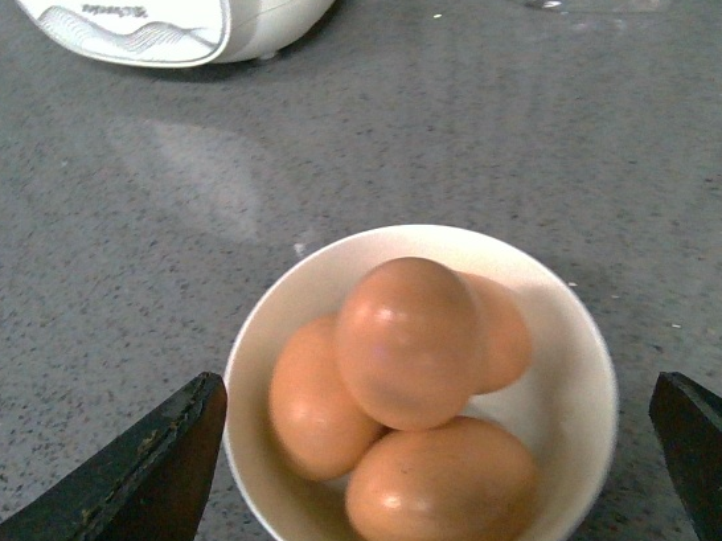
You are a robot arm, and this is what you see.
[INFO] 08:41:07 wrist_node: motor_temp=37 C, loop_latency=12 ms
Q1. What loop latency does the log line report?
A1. 12 ms

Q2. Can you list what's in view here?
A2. Brown eggs, a white bowl, a speckled dark countertop, part of a white object, something clear, black gripper fingers

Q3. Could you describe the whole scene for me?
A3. A white bowl holding several brown eggs sits on a dark grey speckled surface. Part of a white object with a rounded edge shows at the top left, and a bit of something clear is at the top right. Two black gripper fingers reach in from the lower left and right edges.

Q4. distance the topmost egg @ <407, 341> and the white bowl @ <594, 376>
A4. 64 mm

Q5. Is it the case that the white bowl @ <594, 376> lies farther from the camera than the spot at pixel <644, 283>?
A5. No

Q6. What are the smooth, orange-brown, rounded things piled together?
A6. They look like brown eggs.

Q7. What's the range from the camera to the spot at pixel <406, 430>?
A7. 146 mm

Q8. How far does the topmost egg @ <407, 341> lie from the point of view of this shot?
A8. 129 mm

